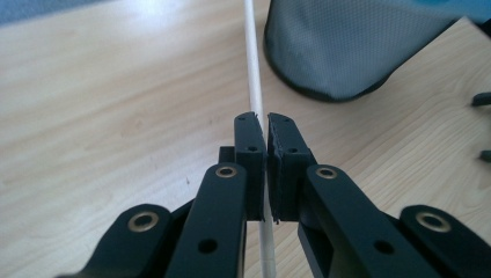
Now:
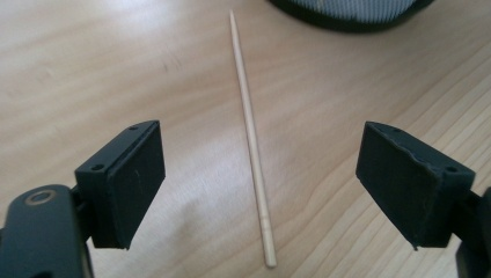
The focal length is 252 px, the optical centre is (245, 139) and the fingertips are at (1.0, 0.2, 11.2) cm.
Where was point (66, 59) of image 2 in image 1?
[151, 112]
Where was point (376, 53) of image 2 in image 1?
[340, 117]
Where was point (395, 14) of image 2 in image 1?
[353, 94]
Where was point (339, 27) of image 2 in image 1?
[319, 97]
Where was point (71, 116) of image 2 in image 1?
[158, 150]
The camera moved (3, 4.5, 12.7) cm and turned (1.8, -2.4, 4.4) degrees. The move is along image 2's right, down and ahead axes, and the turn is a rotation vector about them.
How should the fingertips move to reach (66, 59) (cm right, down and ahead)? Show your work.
Same point in image 1: (151, 112)
Lens distortion: small
Without the rotation = (151, 112) rotated by (-1.8, 2.4, -4.4) degrees = (162, 127)
Parallax in x = 162 − 66 = 96 px
Pixels from centre = 162 − 245 = -83 px
Depth = (focal length × move right − pixels from centre × move ahead) / parallax = (252 × 3 − (-83) × 12.7) / 96 = (756 − (-1054.1)) / 96 = 1810.1 / 96 = 18.9 cm
Right of the camera ≈ -13.6 cm
Down from the camera ≈ -6.0 cm
From the fingertips = (right, down, depth) − fingertips = (-13.6, -6.0, 18.9) − (1.0, 0.2, 11.2) = (-14.6, -6.2, 7.7) cm
Would the fingertips close on that exact spot? no
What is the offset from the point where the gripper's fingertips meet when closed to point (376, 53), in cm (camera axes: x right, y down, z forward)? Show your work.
Same point in image 1: (340, 117)
Lens distortion: small
Without the rotation = (340, 117) rotated by (-1.8, 2.4, -4.4) degrees = (350, 117)
Parallax in y = 117 − 53 = 64 px
Pixels from centre = 117 − 139 = -22 px
Depth = (focal length × move down − pixels from centre × move ahead) / parallax = (252 × 4.5 − (-22) × 12.7) / 64 = (1134 − (-279.4)) / 64 = 1413.4 / 64 = 22.1 cm
Right of the camera ≈ 11.7 cm
Down from the camera ≈ -7.5 cm
From the fingertips = (right, down, depth) − fingertips = (11.7, -7.5, 22.1) − (1.0, 0.2, 11.2) = (10.7, -7.7, 10.9) cm
Would the fingertips close on that exact spot? no
